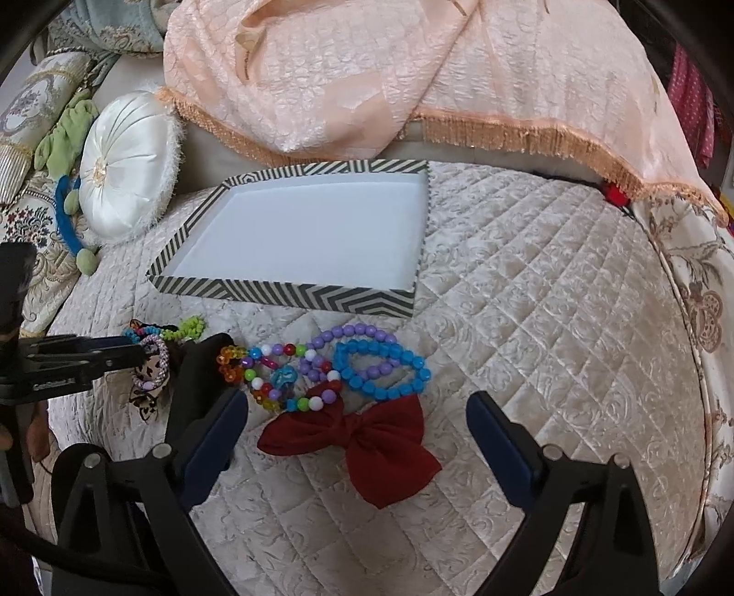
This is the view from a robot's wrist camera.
Need the farther of the red bow located at (367, 439) and the surface at (539, 199) from the camera. The surface at (539, 199)
Give an estimate of the distance between the red bow located at (367, 439) and the surface at (134, 311). Roughly is fine. 36 cm
What is the distance between the camera and the surface at (182, 221)? Roughly is fine. 44 cm
Work out how far the surface at (185, 162) is from the camera's viewpoint. Roughly is fine. 49 cm
Please report the distance between the lens and the surface at (134, 311). Roughly is fine. 31 cm
Along the viewing direction, how far away is the surface at (473, 244)? Roughly is fine. 27 cm
